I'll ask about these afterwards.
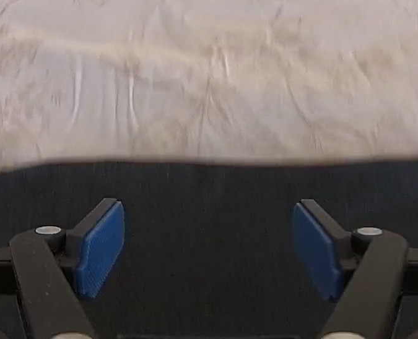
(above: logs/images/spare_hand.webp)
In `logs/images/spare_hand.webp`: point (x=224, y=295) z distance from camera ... 31.2 cm
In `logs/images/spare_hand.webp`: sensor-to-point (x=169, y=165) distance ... 36.2 cm
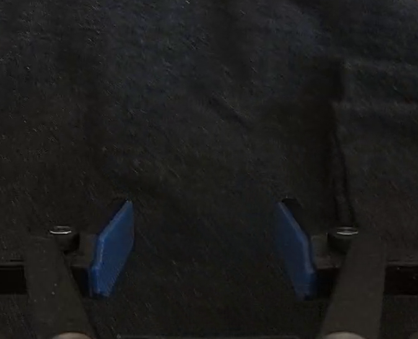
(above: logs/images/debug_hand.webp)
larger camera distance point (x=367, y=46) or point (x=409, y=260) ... point (x=367, y=46)
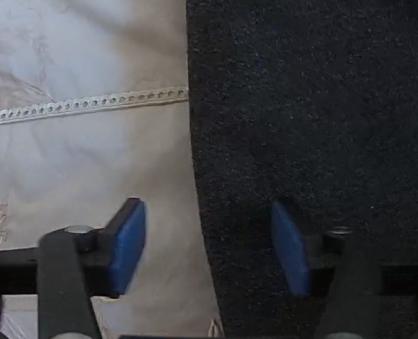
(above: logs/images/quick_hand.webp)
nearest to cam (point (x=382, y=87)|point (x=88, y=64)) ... point (x=382, y=87)
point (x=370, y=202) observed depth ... 16.4 cm
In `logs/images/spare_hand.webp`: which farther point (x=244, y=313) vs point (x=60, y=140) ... point (x=60, y=140)
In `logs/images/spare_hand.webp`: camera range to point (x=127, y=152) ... 37.4 cm
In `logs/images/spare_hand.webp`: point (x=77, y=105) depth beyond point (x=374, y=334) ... 33.8 cm
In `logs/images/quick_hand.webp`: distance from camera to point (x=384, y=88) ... 16.4 cm
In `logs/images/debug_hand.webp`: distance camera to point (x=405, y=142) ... 18.0 cm
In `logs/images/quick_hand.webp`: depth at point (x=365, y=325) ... 6.7 cm
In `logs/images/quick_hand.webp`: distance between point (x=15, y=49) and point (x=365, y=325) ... 20.8 cm
